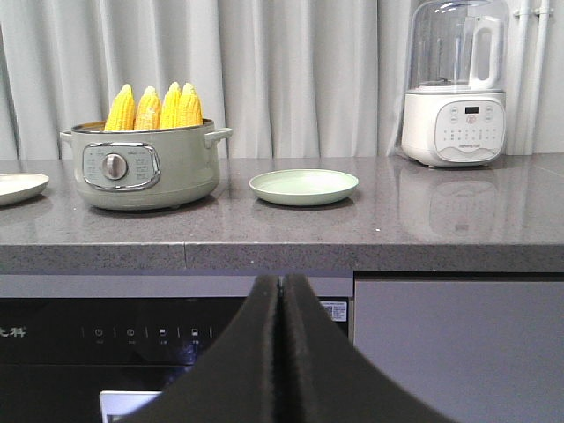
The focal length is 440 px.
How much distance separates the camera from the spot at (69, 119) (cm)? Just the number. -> 118.5
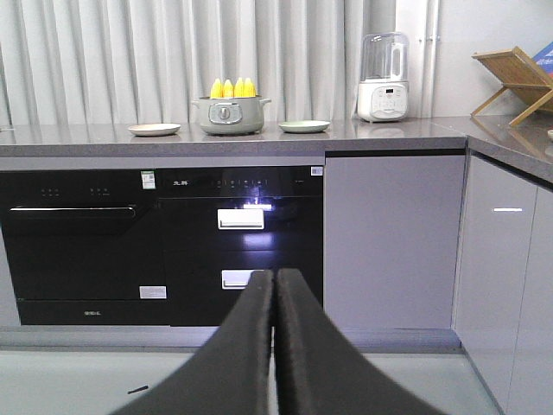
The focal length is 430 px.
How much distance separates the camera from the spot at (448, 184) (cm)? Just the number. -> 143.0
